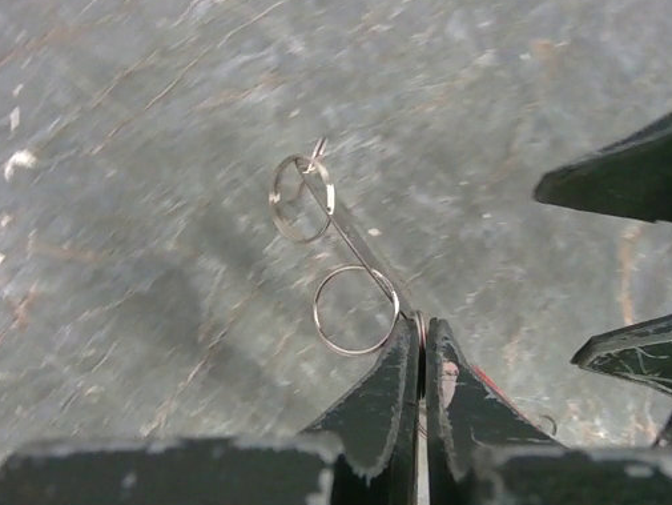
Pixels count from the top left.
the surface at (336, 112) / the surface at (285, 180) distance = 0.05 m.
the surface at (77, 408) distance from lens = 0.24 m.
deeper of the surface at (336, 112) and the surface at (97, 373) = The surface at (336, 112).
